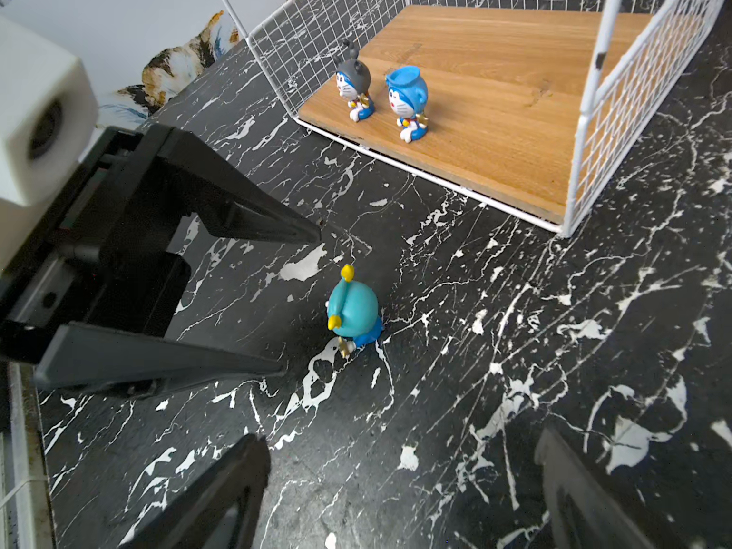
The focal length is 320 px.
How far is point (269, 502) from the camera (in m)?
0.171
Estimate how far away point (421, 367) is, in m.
0.181
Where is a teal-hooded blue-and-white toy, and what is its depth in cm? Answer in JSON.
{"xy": [356, 321], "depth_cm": 16.1}
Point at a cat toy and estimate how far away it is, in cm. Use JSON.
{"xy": [352, 76], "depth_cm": 26.0}
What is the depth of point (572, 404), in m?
0.151
